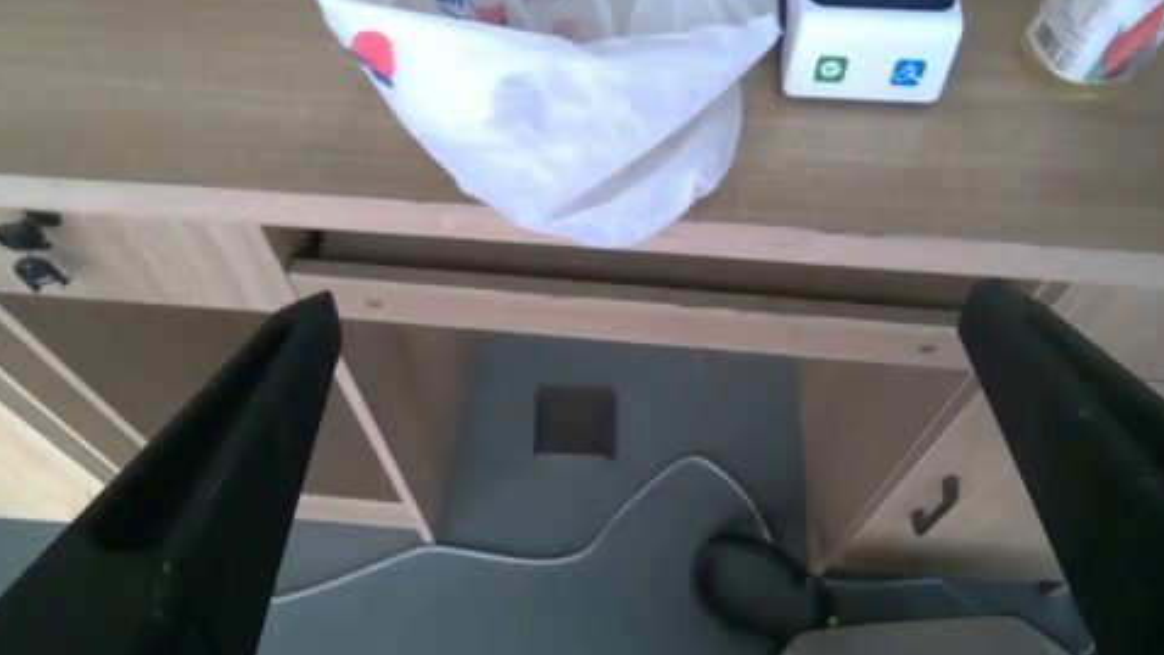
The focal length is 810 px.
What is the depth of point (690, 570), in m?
1.06
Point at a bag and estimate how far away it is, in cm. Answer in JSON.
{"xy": [524, 66], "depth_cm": 39.0}
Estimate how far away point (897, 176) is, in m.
0.47
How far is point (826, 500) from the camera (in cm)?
100.6
